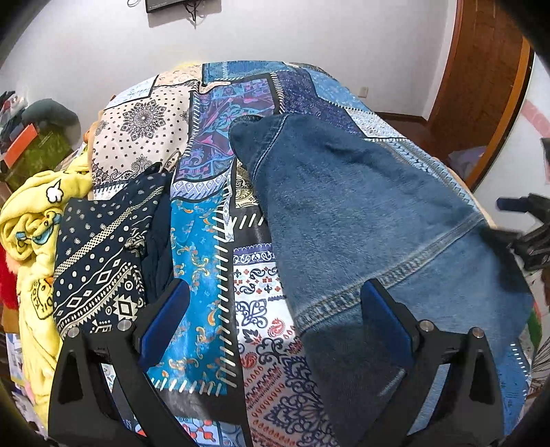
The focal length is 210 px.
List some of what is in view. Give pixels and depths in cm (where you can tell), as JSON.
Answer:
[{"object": "wooden door", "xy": [481, 79]}, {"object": "dark patterned cloth", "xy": [103, 251], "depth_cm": 21.1}, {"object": "blue denim garment", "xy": [361, 220]}, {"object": "patchwork bedspread", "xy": [206, 248], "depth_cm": 20.2}, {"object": "yellow garment", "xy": [31, 224]}]

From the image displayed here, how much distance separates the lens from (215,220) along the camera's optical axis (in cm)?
21.2

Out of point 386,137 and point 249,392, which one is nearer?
point 249,392

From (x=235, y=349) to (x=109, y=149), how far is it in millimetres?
421

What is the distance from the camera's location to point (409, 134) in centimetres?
144.2

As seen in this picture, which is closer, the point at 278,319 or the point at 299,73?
the point at 278,319

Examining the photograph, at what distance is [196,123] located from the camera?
0.398 meters

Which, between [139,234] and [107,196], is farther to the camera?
[107,196]

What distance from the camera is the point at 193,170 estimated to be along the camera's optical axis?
326mm

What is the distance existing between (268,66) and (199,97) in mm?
235

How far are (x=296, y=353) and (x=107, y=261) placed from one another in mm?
247

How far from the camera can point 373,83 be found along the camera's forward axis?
4.168 feet

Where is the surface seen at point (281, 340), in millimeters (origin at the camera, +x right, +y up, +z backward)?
(5, -98, -155)

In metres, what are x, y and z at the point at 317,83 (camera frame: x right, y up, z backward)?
(0.115, 0.379, -0.481)

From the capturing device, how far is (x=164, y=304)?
0.262 feet

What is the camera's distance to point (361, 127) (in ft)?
1.430

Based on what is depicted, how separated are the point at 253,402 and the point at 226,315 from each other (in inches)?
3.21

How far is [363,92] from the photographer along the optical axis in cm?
133.8
